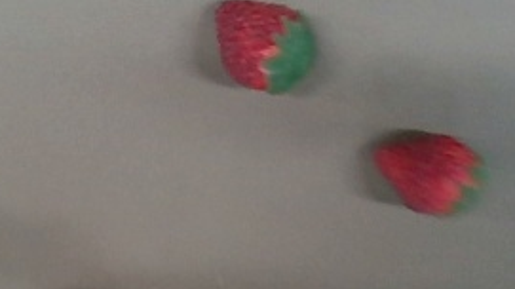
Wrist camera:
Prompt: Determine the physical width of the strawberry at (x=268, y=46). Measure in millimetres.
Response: 33 mm

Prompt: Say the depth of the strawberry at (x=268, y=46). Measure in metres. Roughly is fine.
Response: 0.25 m

